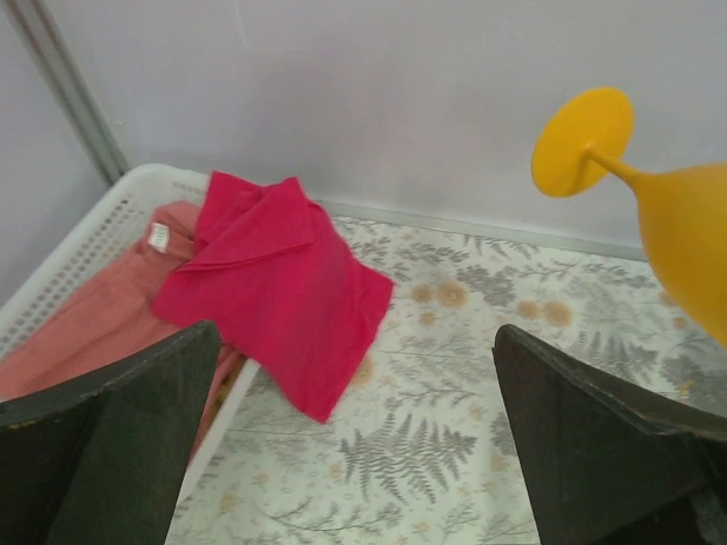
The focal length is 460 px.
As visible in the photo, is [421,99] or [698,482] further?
[421,99]

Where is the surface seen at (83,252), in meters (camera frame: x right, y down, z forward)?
(-0.322, -0.023, 0.522)

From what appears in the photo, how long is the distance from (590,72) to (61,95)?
0.62 meters

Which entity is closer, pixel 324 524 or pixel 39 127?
pixel 324 524

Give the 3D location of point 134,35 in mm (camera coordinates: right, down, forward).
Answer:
(-259, -268, 515)

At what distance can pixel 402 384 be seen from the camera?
55.8 centimetres

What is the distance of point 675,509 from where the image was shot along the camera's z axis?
6.4 cm

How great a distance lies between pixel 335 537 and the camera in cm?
46.4

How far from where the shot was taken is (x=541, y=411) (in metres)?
0.11

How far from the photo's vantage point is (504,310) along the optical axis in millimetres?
625

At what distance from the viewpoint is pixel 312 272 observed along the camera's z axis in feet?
1.64

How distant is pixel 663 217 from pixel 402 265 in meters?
0.44

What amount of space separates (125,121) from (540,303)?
628mm

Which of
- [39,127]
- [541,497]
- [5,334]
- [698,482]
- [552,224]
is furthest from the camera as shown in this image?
[552,224]

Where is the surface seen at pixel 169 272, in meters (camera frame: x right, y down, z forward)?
(-0.231, 0.000, 0.543)

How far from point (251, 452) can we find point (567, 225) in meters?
0.55

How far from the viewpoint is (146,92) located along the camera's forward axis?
0.58m

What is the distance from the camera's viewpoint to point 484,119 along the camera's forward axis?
0.56m

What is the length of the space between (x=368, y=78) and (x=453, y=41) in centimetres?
10.2

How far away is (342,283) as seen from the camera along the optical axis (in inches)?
22.02

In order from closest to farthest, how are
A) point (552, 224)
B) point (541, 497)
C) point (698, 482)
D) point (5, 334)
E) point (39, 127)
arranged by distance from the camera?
1. point (698, 482)
2. point (541, 497)
3. point (5, 334)
4. point (39, 127)
5. point (552, 224)

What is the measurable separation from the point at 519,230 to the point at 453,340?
0.23 m

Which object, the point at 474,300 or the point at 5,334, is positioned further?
the point at 474,300
